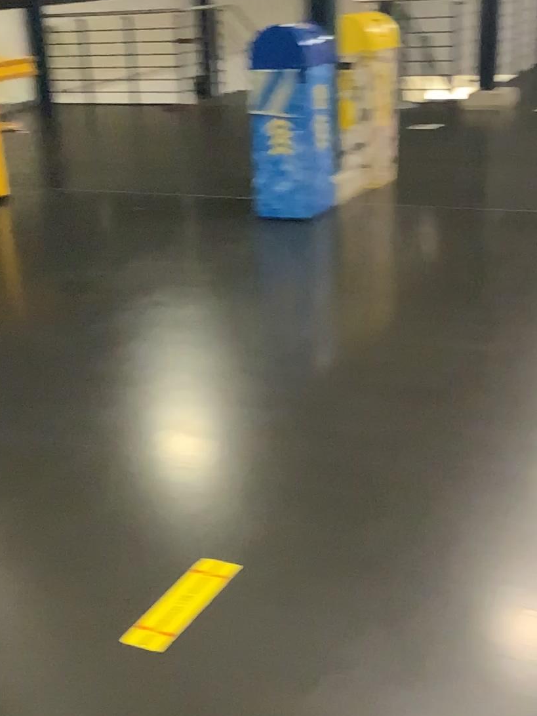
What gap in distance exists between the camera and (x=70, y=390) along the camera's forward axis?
383 centimetres

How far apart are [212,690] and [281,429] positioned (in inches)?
52.6

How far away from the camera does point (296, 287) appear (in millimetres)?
4871

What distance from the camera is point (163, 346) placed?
4222 millimetres

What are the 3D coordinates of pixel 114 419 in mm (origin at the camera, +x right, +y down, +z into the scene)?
(-527, 212, 3556)

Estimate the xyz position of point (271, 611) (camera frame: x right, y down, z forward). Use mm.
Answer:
(8, 600, 2451)

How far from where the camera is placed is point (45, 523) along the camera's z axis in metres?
2.89

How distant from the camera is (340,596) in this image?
2.50 m

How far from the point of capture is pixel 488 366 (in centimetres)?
387

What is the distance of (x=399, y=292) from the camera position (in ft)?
15.6

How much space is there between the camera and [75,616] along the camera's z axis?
246 cm

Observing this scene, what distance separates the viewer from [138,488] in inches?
121

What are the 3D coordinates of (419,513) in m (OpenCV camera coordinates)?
(0.41, 0.43, 2.87)
